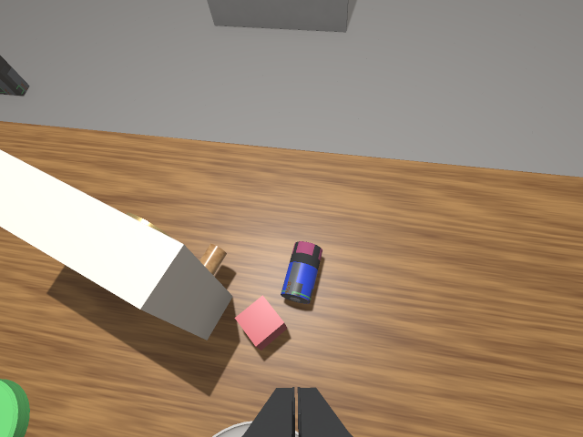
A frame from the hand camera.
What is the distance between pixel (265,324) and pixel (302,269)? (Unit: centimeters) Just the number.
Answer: 6.9
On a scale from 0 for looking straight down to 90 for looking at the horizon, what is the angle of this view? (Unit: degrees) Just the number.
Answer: 25
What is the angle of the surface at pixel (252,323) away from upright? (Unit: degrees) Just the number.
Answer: 90
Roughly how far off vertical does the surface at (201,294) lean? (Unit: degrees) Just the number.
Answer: 0
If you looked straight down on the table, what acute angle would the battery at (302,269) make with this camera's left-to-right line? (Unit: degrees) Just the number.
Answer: 75
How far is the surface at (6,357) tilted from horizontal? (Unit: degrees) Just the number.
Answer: 0
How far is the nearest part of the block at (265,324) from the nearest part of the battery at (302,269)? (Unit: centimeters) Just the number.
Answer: 1.6
